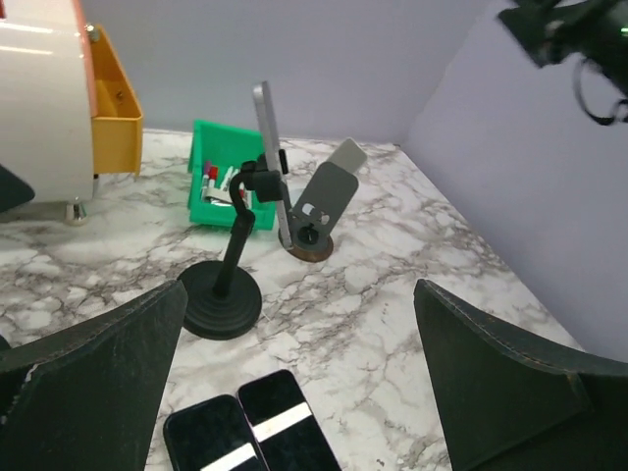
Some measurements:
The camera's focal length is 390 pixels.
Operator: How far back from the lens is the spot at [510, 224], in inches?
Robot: 33
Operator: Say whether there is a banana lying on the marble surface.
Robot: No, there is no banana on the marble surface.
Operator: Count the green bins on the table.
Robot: There is one green bin.
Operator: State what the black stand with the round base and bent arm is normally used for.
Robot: Holding up a phone or tablet.
